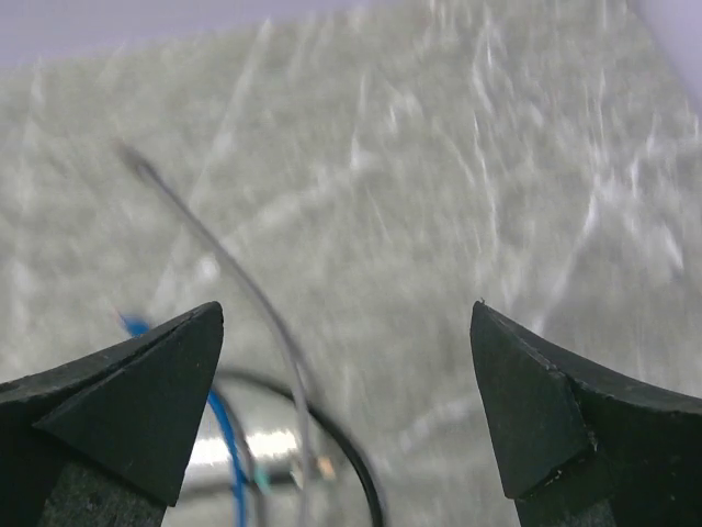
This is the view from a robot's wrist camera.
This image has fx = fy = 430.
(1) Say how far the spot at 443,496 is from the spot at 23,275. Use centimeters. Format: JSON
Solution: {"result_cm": 33.0}
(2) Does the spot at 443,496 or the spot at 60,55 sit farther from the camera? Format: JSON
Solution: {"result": "spot at 60,55"}
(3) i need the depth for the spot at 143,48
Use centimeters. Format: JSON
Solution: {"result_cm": 42.5}
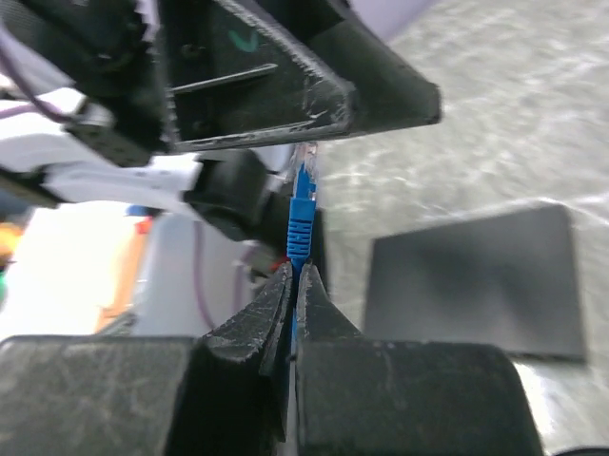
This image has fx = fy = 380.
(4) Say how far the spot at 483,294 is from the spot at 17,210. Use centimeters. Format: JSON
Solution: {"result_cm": 260.3}
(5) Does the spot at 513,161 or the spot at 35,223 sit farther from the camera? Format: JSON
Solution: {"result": "spot at 35,223"}
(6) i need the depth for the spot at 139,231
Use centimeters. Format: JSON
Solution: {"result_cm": 130.3}
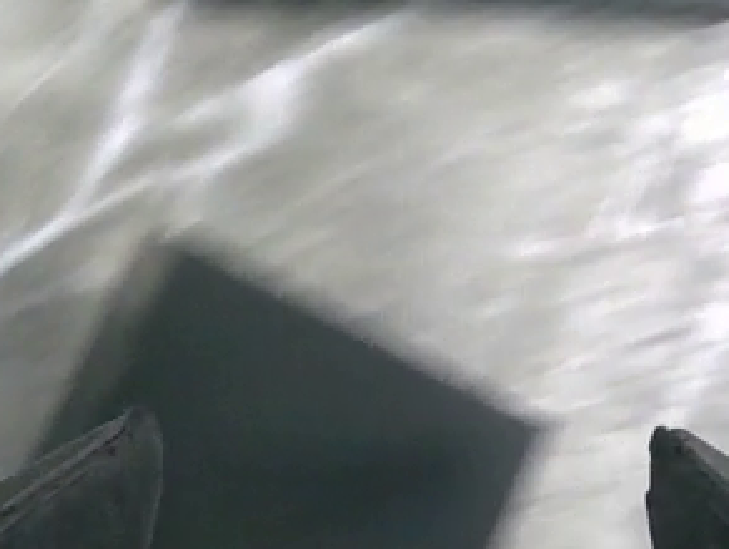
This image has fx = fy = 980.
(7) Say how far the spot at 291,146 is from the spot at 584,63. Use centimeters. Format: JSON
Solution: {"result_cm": 8.8}
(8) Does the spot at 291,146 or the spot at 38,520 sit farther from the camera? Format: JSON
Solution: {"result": "spot at 291,146"}
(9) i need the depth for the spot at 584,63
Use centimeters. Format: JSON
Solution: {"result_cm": 25.8}
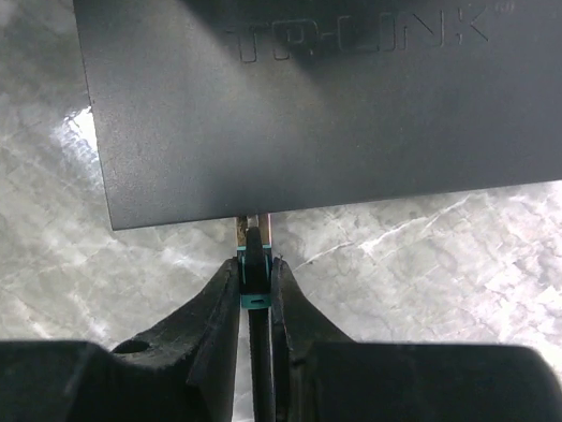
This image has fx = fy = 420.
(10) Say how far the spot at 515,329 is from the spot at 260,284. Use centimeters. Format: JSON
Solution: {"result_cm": 11.2}
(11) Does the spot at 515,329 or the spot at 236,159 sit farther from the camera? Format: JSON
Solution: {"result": "spot at 515,329"}
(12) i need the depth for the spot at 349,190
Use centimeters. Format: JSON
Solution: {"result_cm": 13.0}
